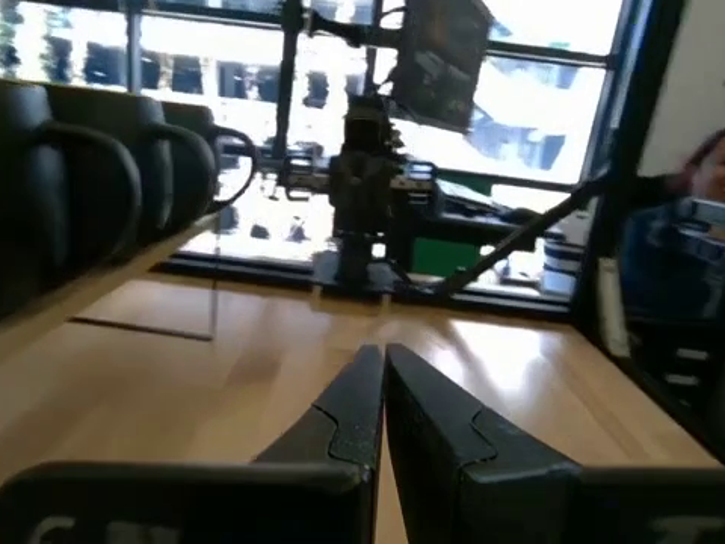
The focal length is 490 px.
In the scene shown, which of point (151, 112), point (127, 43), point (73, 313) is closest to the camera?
point (73, 313)

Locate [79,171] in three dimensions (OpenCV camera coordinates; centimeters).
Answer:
(-13.4, -4.8, 22.4)

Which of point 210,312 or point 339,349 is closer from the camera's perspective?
point 339,349

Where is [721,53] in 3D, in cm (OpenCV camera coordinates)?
(204.9, -125.0, 291.6)

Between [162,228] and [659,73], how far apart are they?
0.689m

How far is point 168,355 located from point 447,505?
1.647 feet

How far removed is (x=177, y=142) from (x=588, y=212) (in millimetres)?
643

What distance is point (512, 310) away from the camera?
792 millimetres

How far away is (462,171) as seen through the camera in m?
3.545

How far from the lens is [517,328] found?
2.422 ft

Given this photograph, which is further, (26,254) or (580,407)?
(580,407)

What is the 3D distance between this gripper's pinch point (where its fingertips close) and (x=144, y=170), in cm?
24.4

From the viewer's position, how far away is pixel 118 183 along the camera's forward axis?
22.9 centimetres

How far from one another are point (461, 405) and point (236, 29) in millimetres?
3763

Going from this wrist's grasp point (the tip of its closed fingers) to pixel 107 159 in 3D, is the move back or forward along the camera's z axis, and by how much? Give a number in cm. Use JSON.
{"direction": "forward", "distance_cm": 11.3}

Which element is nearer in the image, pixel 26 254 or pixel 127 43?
pixel 26 254

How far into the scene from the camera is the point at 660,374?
2.635 feet

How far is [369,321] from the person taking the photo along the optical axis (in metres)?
0.689

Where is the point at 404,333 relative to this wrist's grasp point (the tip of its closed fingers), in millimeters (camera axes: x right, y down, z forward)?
(51, 62, 554)

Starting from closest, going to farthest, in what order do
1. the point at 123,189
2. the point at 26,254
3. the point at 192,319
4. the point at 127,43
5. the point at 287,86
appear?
the point at 26,254 < the point at 123,189 < the point at 192,319 < the point at 287,86 < the point at 127,43

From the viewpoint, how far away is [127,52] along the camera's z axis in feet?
10.803

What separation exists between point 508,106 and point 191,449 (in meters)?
3.550

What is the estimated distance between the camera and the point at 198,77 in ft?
11.039

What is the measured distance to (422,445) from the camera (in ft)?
0.242

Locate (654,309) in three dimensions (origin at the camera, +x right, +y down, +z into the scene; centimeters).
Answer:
(48.1, 6.2, 83.1)

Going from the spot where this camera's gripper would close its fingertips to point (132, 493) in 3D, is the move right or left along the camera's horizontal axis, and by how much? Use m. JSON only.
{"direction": "left", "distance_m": 0.020}

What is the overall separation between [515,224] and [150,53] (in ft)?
10.213
